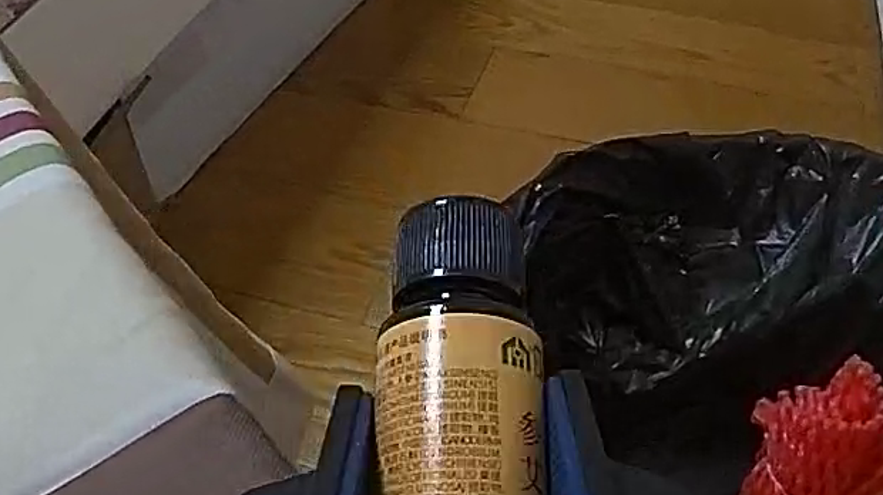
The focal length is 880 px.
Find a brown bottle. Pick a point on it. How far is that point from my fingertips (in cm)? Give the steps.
Where the fingertips would meet: pixel (455, 422), depth ~ 13.1 cm
Brown bottle: pixel (459, 461), depth ~ 10.4 cm
Forward = object depth - fingertip depth = 10.4 - 13.1 = -2.7 cm
Right of the fingertips ~ 0.1 cm
Down from the fingertips ~ -0.2 cm
Straight-line distance = sqrt(forward**2 + right**2 + down**2) = sqrt((-2.7)**2 + 0.1**2 + (-0.2)**2) = 2.7 cm
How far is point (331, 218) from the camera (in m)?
1.113
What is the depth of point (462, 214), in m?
0.125
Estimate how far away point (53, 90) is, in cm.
80.5
